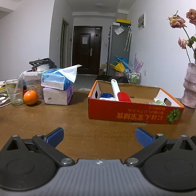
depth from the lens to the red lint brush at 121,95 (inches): 16.3
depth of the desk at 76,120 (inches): 13.1
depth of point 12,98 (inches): 14.7
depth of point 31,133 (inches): 10.0
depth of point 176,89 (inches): 37.2
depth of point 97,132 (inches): 11.4
